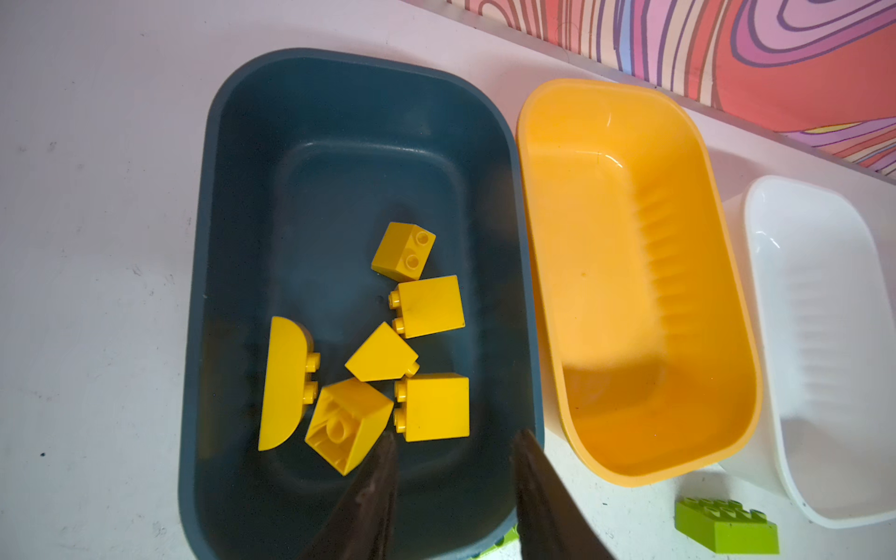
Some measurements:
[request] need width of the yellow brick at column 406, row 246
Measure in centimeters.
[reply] 3.4 cm
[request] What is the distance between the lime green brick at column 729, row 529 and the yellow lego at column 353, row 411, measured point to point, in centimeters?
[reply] 28.6 cm
